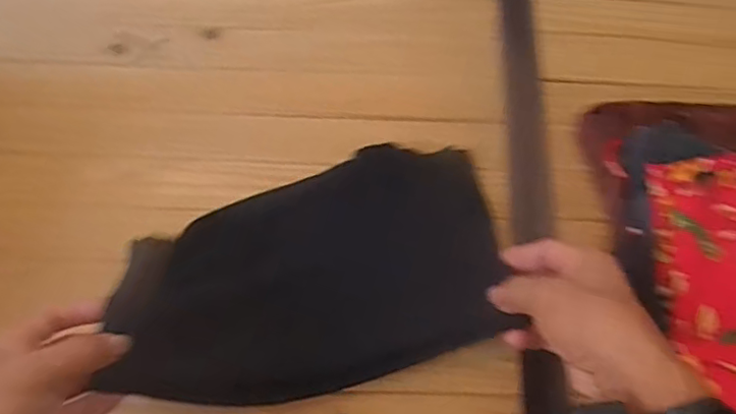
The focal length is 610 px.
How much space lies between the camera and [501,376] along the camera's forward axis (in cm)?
47.0

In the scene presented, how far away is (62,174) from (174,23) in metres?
0.189

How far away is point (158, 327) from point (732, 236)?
16.80 inches

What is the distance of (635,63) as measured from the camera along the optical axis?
2.151 feet

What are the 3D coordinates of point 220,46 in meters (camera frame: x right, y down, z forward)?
(-0.151, -0.165, 0.627)

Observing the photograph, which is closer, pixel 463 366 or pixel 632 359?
pixel 632 359

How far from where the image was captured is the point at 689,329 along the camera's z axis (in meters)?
0.443

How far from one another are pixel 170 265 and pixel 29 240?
0.479 ft

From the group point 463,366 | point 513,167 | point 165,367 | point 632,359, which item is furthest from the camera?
point 513,167

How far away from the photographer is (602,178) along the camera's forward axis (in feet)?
1.772

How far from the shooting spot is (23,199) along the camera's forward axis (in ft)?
1.808

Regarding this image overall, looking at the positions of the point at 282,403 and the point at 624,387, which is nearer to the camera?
the point at 624,387

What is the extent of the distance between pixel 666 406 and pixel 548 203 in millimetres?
245

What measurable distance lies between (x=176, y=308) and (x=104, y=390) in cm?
6.9

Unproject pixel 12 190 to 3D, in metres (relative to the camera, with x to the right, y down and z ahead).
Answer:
(-0.311, -0.015, 0.550)

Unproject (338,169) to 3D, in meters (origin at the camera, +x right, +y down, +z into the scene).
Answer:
(-0.026, -0.034, 0.540)

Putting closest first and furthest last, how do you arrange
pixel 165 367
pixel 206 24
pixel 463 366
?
pixel 165 367
pixel 463 366
pixel 206 24

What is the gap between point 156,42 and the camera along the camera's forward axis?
0.621 meters

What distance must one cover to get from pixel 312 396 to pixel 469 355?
12.6cm

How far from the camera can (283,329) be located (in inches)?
18.81

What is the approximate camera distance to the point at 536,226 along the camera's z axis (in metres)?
0.527

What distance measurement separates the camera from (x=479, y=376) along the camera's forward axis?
0.474 m

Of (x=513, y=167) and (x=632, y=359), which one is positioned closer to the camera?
(x=632, y=359)
